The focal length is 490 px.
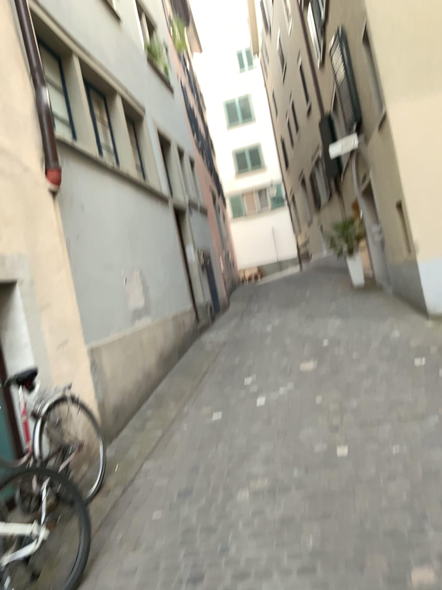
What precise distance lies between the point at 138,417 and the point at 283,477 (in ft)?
6.76

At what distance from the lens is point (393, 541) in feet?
7.31

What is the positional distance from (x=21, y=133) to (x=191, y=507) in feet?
8.97

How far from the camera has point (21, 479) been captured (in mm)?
2273

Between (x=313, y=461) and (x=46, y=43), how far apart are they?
4109 millimetres

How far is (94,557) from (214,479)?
88 centimetres

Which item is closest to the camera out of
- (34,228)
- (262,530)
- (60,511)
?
(262,530)

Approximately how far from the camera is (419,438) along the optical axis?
3.19 metres

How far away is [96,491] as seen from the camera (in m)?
3.20

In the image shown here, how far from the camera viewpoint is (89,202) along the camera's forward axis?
15.5ft

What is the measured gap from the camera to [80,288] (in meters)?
4.20

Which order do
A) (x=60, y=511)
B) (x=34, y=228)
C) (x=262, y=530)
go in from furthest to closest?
1. (x=34, y=228)
2. (x=60, y=511)
3. (x=262, y=530)

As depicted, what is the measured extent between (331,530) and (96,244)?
332cm

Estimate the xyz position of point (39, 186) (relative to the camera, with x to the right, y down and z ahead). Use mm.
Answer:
(-1342, -782, 3637)

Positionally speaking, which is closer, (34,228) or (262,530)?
(262,530)

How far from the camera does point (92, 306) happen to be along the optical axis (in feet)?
14.3

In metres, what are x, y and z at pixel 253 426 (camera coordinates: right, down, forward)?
(0.25, 1.06, 3.95)

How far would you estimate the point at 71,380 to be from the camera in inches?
144

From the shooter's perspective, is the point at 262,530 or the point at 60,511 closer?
the point at 262,530

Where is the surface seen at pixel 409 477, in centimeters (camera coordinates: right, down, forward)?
(104, 102, 274)

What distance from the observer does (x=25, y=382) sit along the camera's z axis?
300 cm

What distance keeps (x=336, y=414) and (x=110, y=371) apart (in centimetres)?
203
